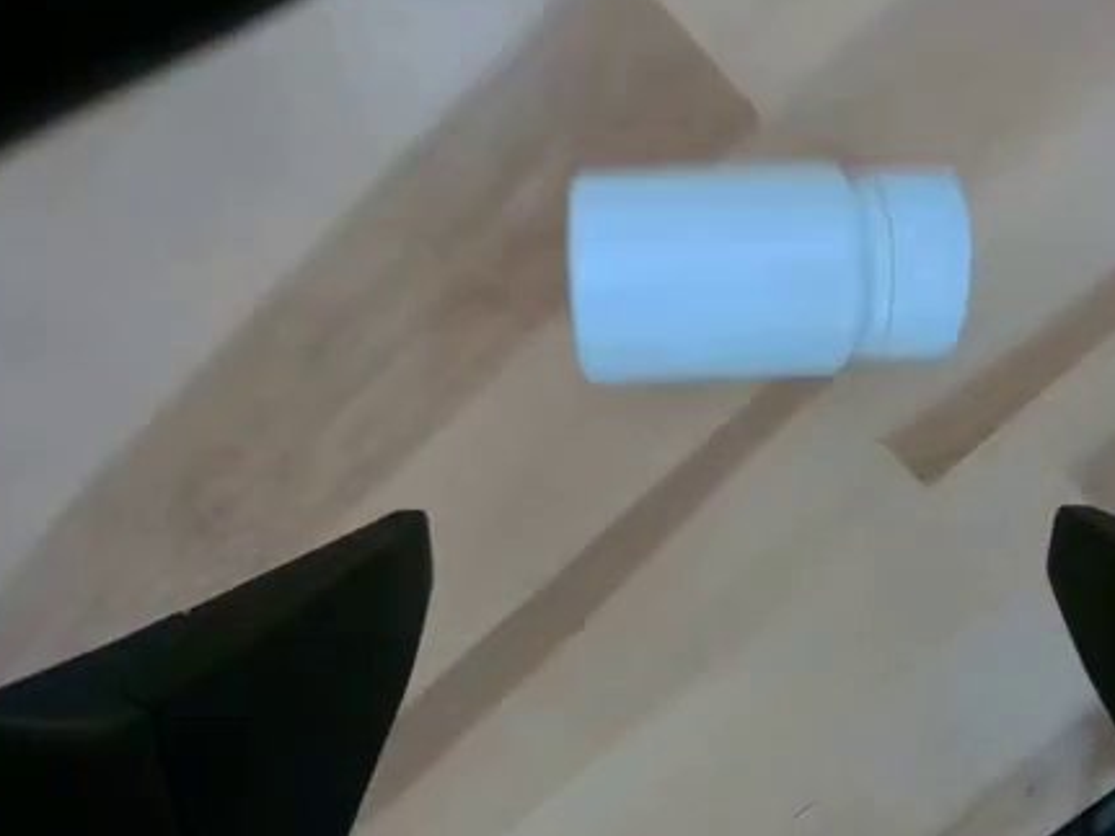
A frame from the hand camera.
I'm curious how wide the white pill bottle at (761, 273) is. (Unit: inches) Return JSON.
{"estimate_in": 1.5}
How long is the white pill bottle at (761, 273) in reality (inches)? Return JSON.
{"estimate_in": 2.8}
What depth does the camera see the white pill bottle at (761, 273) at (inches)? Return JSON.
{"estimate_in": 5.9}
